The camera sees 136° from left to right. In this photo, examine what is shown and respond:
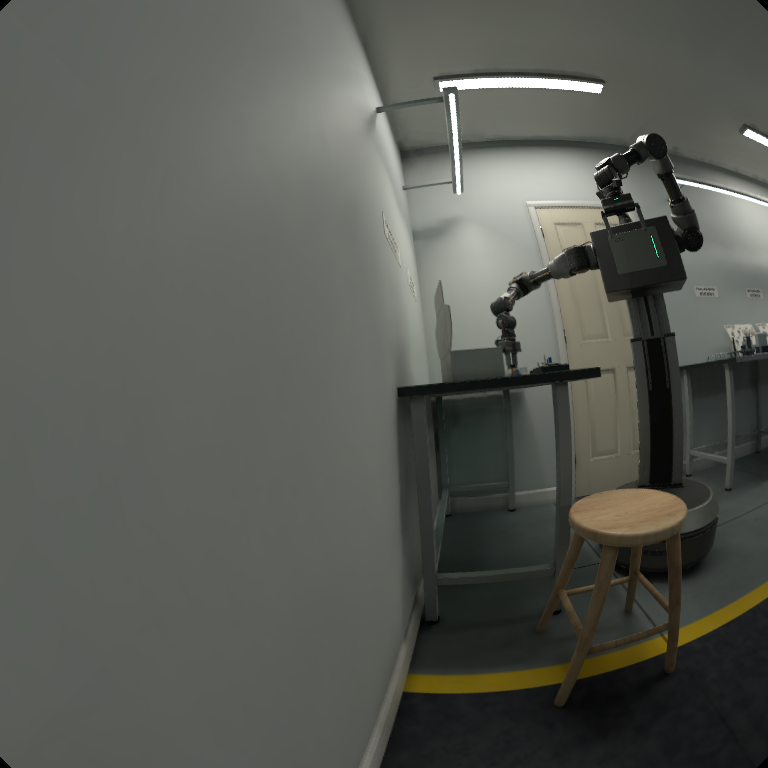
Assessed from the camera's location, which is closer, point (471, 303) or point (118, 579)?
point (118, 579)

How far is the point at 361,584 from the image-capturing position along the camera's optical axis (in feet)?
1.464

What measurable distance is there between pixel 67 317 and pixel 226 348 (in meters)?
0.132

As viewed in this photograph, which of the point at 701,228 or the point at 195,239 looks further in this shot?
the point at 701,228

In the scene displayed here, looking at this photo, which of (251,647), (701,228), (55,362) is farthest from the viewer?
(701,228)

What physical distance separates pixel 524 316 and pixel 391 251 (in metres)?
1.182

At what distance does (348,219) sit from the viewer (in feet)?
1.905

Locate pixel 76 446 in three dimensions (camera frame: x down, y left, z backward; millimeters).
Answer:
(29, 144, -100)

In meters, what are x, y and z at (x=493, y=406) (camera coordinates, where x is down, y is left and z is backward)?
(0.138, -0.673, -1.903)

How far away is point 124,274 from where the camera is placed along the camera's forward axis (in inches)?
5.22

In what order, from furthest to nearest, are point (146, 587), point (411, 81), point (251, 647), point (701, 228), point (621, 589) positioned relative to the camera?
point (701, 228) → point (411, 81) → point (621, 589) → point (251, 647) → point (146, 587)

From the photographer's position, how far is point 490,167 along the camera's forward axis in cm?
194.8

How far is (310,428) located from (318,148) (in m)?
0.455

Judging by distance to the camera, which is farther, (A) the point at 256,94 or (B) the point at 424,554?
(B) the point at 424,554

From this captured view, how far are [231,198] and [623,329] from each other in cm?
229.7

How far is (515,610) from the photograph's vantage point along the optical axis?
2.717ft

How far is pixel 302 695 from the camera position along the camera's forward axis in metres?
0.220

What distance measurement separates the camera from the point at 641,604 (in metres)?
0.624

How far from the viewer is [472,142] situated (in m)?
1.983

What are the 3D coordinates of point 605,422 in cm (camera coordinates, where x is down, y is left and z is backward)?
(24.8, -142.6, -173.0)

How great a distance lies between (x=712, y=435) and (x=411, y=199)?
288.9 cm

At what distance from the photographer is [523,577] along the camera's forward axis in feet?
2.596
